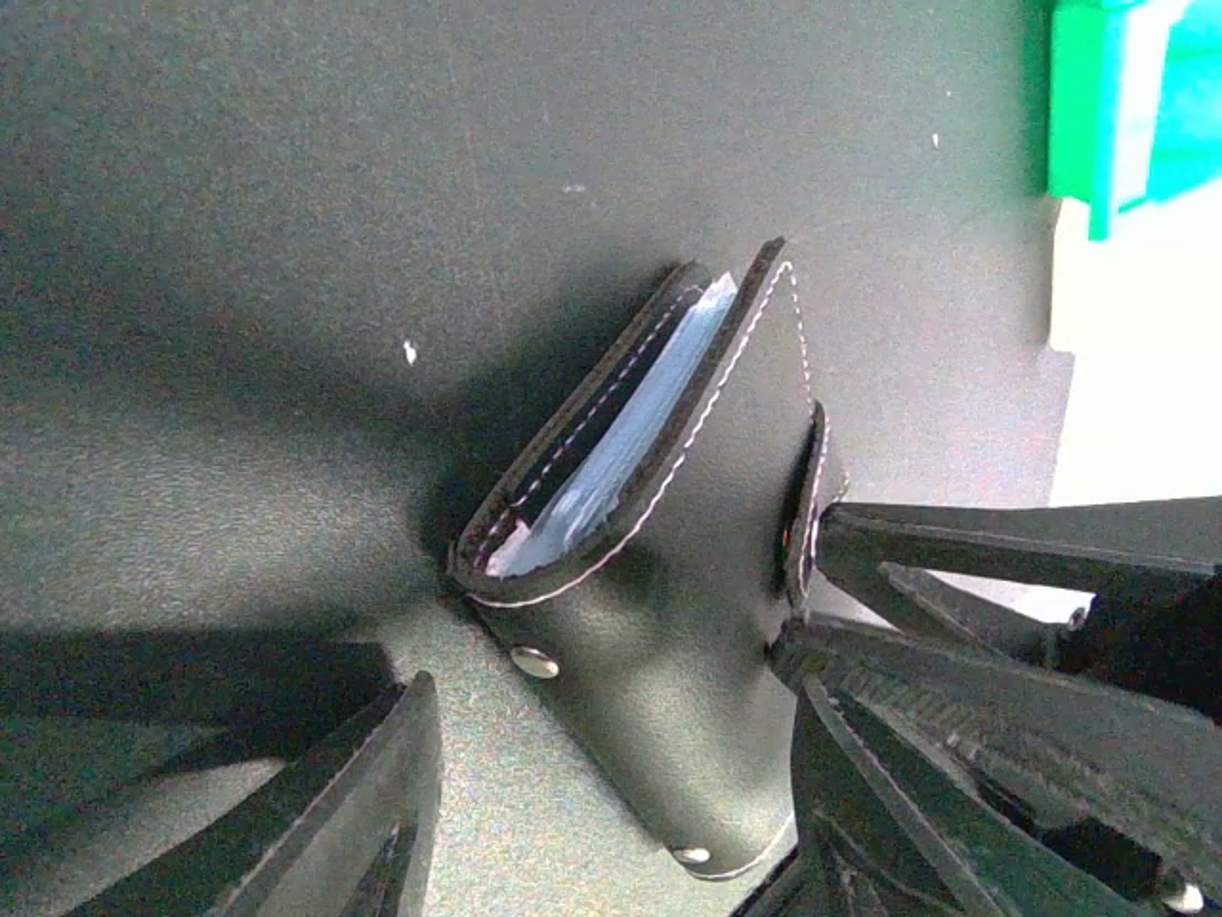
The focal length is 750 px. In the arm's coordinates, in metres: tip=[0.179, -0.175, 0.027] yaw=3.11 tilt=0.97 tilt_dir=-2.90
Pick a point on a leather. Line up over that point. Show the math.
Leather: at (659, 616)
Spot straight below the gripper: (559, 700)
Error right in the picture ≈ 0.011 m
Error up in the picture ≈ 0.011 m
Picture right, in the arm's axes = (cos(yaw), sin(yaw)) = (cos(3.11), sin(3.11)) = (-1.000, 0.032)
Picture up, in the arm's axes = (-sin(yaw), cos(yaw)) = (-0.032, -1.000)
Move = error right * picture right + error up * picture up = 0.011 * (-1.000, 0.032) + 0.011 * (-0.032, -1.000) = (-0.011, -0.011) m
New position = tip + move = (0.179, -0.175) + (-0.011, -0.011) = (0.168, -0.186) m
Distance to move = sqrt((-0.011)^2 + (-0.011)^2) = 0.016 m
Lined up before the move (within 0.02 m)? 0.016 < 0.02, so yes
